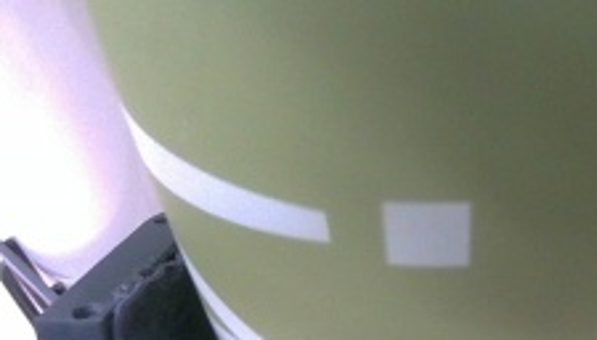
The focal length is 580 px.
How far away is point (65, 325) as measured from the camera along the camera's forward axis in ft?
0.219

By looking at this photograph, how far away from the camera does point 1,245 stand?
0.168 meters

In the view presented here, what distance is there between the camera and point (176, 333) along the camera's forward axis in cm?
8.1

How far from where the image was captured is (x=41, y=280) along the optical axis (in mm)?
157

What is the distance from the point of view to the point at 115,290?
0.238 ft

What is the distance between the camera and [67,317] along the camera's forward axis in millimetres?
67

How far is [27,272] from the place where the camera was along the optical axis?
15.8cm
